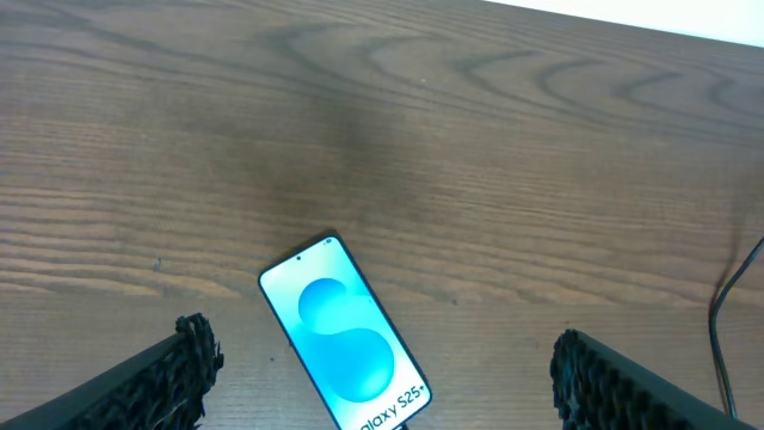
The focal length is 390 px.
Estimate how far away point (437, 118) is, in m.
0.401
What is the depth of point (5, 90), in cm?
32.8
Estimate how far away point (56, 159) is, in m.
0.318
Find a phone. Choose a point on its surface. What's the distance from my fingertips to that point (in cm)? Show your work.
Where the fingertips would meet: pixel (380, 352), depth ≈ 9.5 cm
Phone: pixel (359, 363), depth ≈ 30.5 cm
Forward = object depth - fingertip depth = 30.5 - 9.5 = 21.0 cm
Right of the fingertips ≈ -1.9 cm
Down from the fingertips ≈ 8.3 cm
Distance = sqrt(forward^2 + right^2 + down^2) = sqrt(21.0^2 + (-1.9)^2 + 8.3^2) = 22.7 cm
